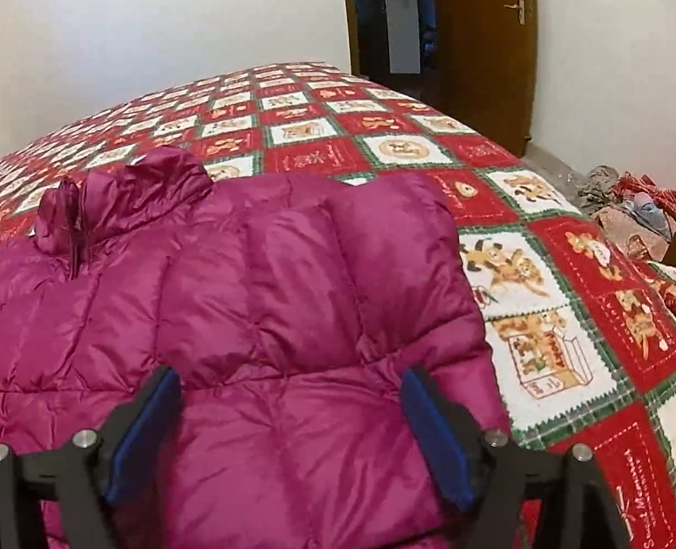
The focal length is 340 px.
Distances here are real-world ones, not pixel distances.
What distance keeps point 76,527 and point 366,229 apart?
0.147m

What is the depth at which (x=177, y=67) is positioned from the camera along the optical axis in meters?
1.524

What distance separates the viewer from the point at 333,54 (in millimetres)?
1787

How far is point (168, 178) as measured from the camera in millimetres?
228

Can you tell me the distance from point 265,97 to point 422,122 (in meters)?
0.313

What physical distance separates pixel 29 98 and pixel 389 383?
96.19 inches

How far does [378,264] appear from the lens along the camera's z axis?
0.463 ft

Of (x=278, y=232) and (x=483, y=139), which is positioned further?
(x=483, y=139)

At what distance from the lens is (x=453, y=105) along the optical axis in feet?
7.196

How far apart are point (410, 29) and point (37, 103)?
12.027 feet

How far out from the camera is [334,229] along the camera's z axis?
0.158 metres

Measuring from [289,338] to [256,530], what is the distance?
7.4cm

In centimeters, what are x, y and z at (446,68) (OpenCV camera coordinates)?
(86.9, -152.4, 208.2)

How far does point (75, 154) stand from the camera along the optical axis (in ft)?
1.521

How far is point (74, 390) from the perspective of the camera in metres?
0.110

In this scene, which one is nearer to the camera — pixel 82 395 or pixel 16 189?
pixel 82 395

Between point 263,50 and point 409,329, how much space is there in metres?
2.080

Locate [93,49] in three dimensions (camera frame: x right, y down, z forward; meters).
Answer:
(-1.350, -1.346, 1.223)

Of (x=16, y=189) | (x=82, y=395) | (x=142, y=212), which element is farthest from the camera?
(x=16, y=189)

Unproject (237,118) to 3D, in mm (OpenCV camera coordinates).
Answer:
(-147, -243, 461)

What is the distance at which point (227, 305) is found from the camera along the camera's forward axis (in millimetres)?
141

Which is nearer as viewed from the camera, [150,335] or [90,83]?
[150,335]

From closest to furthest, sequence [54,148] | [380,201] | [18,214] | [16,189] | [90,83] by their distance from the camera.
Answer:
[380,201] → [18,214] → [16,189] → [54,148] → [90,83]
